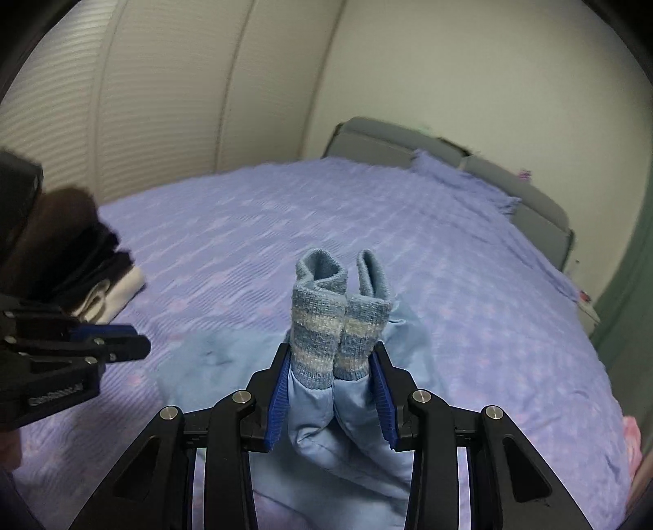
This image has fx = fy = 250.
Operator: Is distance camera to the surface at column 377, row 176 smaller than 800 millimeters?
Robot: No.
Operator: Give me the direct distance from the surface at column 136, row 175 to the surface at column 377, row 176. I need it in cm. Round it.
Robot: 131 centimeters.
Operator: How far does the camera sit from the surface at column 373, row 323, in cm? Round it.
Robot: 9 centimeters.
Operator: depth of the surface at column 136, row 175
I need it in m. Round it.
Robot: 0.98 meters.
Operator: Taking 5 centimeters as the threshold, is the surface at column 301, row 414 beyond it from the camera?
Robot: Yes.
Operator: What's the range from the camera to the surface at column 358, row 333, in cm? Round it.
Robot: 9 centimeters.
